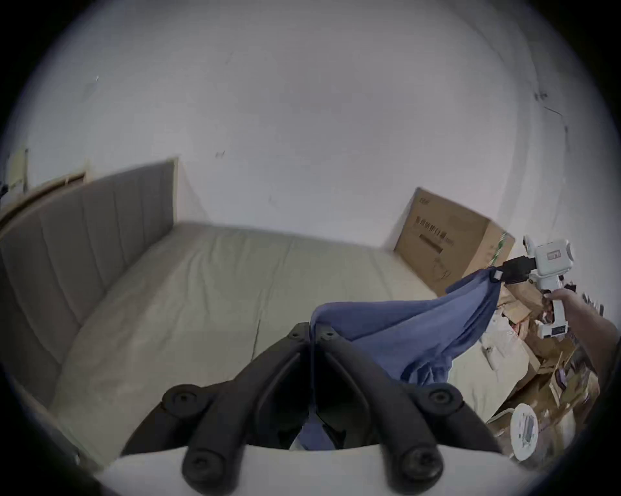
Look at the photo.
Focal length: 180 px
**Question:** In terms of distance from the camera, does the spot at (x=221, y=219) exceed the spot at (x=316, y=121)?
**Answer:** yes

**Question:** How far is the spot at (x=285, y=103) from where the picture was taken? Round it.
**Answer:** approximately 0.76 m

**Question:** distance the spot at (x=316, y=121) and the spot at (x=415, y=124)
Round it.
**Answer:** approximately 0.65 m

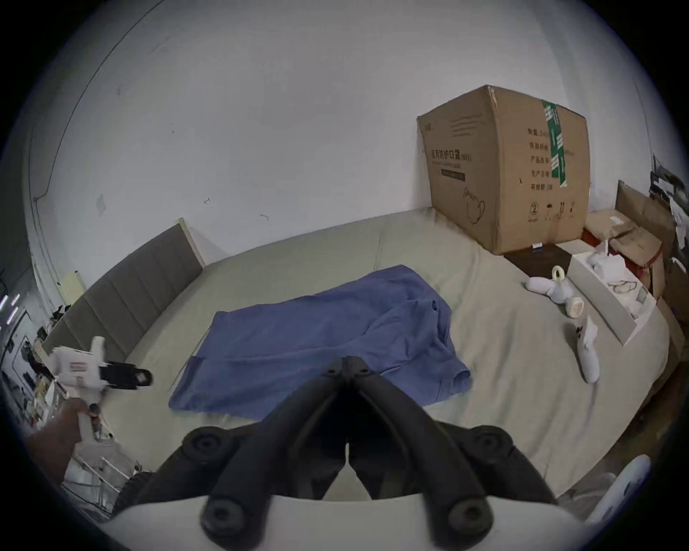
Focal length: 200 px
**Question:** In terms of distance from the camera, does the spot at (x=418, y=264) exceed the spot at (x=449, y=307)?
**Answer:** yes

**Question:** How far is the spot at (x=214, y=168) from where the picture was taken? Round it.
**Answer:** approximately 0.91 m

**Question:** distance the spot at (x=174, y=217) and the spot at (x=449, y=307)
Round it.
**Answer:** approximately 1.61 m

